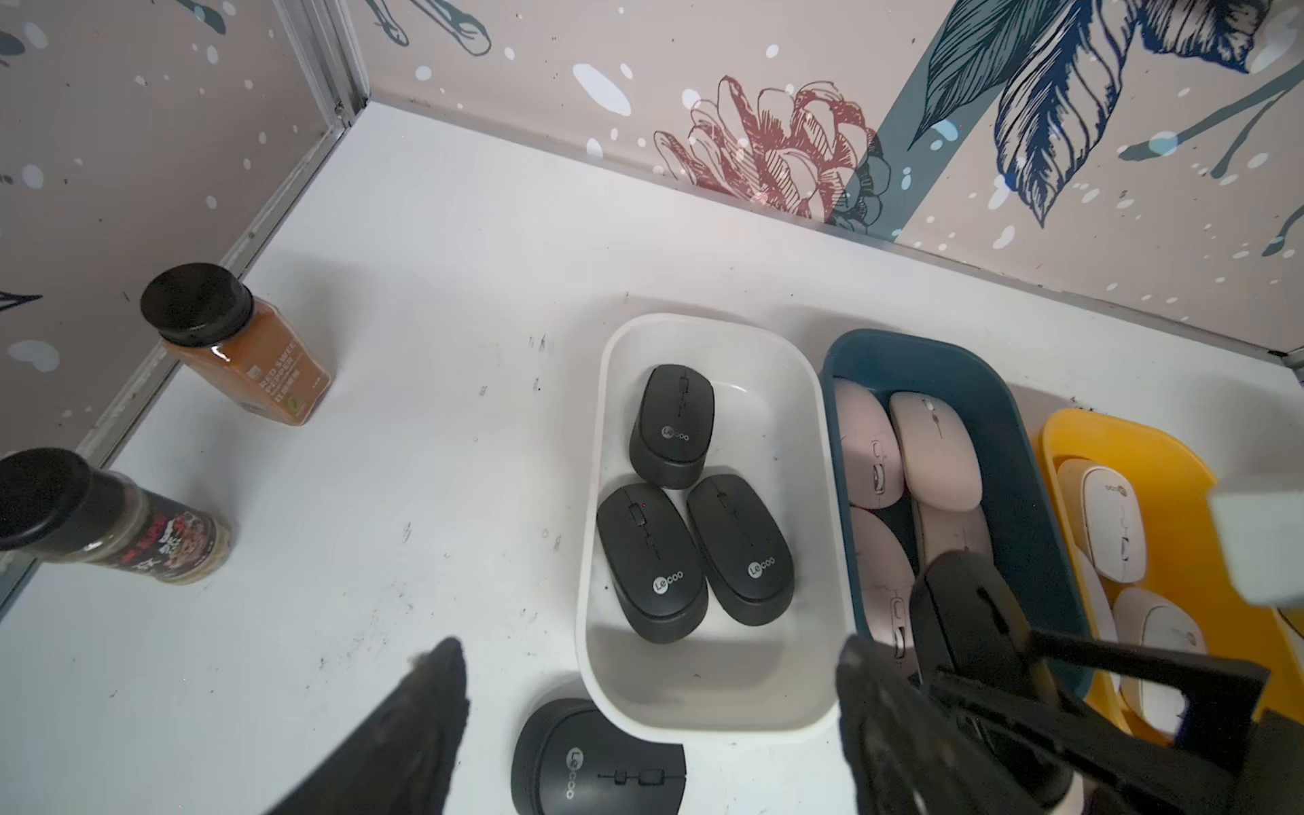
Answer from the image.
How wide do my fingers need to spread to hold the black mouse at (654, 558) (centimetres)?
5.6

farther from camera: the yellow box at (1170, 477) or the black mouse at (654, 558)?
yellow box

